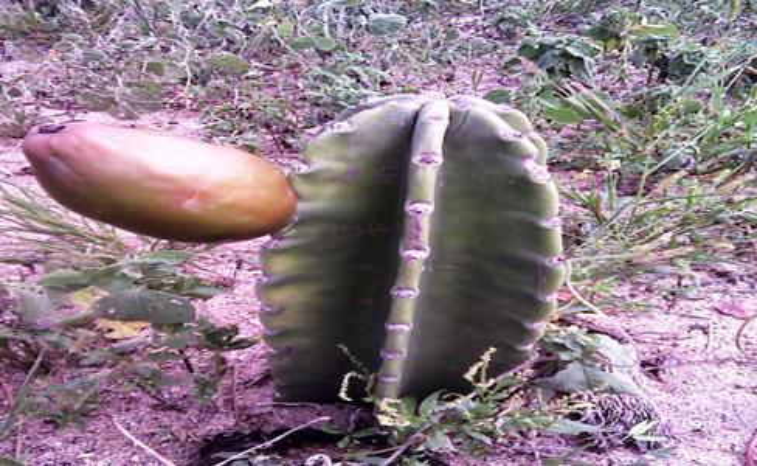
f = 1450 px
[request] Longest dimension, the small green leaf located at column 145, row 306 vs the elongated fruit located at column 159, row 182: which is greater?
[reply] elongated fruit
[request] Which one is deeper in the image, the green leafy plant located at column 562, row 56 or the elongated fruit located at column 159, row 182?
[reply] green leafy plant
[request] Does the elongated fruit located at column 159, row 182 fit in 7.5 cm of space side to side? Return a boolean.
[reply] True
